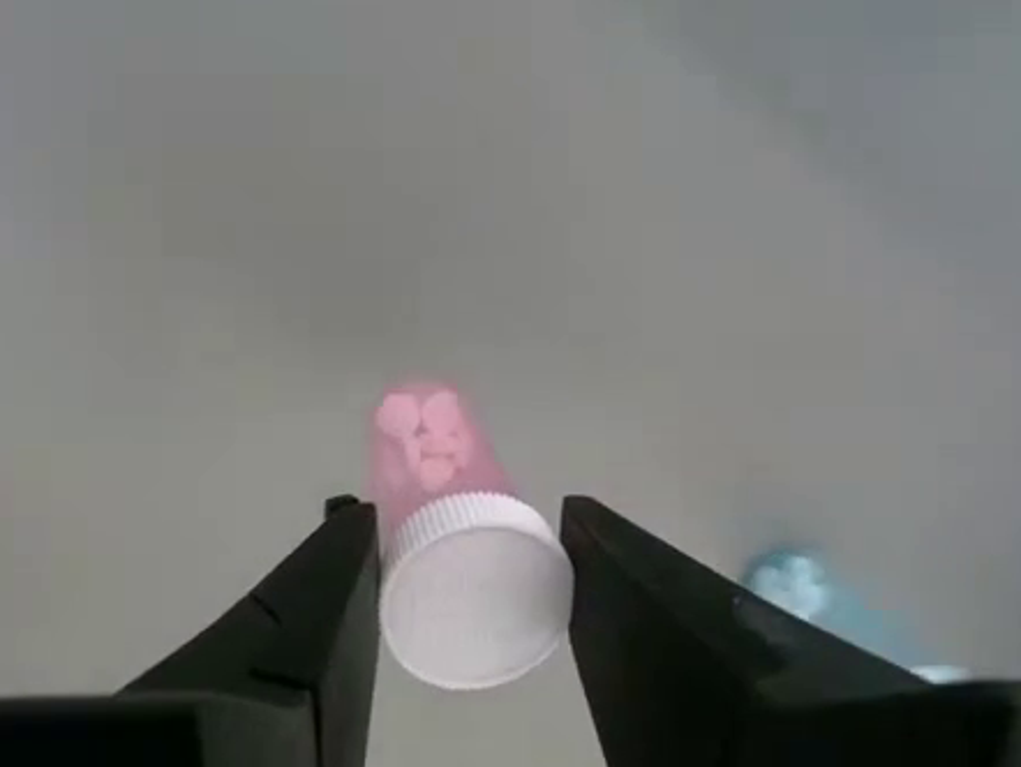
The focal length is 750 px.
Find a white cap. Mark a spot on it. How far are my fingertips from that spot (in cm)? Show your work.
Where the fingertips would meet: at (490, 537), depth ~ 10.9 cm
White cap: at (479, 574), depth ~ 9.3 cm
Ahead = object depth - fingertip depth = 9.3 - 10.9 = -1.6 cm
Right of the fingertips ~ -0.3 cm
Down from the fingertips ~ 0.2 cm
Total distance = sqrt(ahead**2 + right**2 + down**2) = sqrt((-1.6)**2 + (-0.3)**2 + 0.2**2) = 1.6 cm
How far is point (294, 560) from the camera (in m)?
0.085
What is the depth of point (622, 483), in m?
0.181
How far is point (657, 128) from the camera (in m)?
0.156
